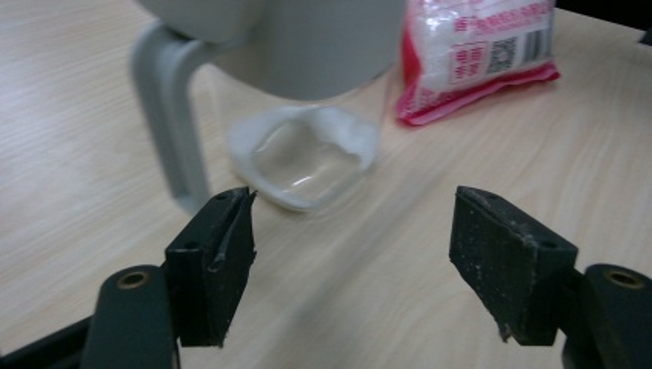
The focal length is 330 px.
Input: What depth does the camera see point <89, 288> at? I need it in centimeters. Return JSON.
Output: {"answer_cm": 13.8}
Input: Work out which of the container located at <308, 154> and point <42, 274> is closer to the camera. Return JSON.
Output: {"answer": "point <42, 274>"}
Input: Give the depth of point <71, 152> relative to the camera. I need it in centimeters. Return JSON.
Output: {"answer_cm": 19.1}
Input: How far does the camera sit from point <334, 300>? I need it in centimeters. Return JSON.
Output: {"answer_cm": 13.9}
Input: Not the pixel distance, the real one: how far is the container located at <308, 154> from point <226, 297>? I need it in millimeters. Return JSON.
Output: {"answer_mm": 127}
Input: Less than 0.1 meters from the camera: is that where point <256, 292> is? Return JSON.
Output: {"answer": false}
